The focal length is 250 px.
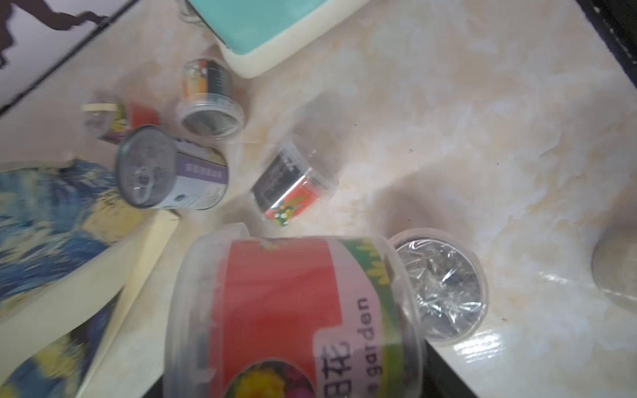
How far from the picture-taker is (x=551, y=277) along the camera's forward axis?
22.3 cm

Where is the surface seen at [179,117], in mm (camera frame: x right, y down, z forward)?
(-143, -78, 251)

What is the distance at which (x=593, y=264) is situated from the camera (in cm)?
21.7

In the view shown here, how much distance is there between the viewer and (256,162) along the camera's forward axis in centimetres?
29.6

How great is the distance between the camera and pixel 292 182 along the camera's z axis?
218mm

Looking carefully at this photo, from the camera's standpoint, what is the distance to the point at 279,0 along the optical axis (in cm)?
22.5

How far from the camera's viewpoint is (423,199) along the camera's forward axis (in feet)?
0.824

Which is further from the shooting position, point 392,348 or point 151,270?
point 151,270

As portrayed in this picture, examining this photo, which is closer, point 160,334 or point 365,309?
point 365,309

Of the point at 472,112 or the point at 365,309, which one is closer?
the point at 365,309

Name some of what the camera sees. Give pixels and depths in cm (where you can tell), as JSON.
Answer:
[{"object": "red-labelled seed jar", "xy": [292, 329]}, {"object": "upright jar", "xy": [438, 286], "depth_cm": 18.3}, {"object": "pull-tab tin", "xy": [171, 175], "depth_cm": 22.7}]

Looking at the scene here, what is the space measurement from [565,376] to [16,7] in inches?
29.21

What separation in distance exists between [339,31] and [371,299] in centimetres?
29.9

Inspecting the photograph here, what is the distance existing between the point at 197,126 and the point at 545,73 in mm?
346

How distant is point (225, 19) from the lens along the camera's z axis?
0.719ft

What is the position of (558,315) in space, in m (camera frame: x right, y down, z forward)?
(0.204, 0.092, 0.220)

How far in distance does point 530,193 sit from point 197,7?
1.071 ft

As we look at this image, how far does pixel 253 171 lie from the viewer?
11.66 inches
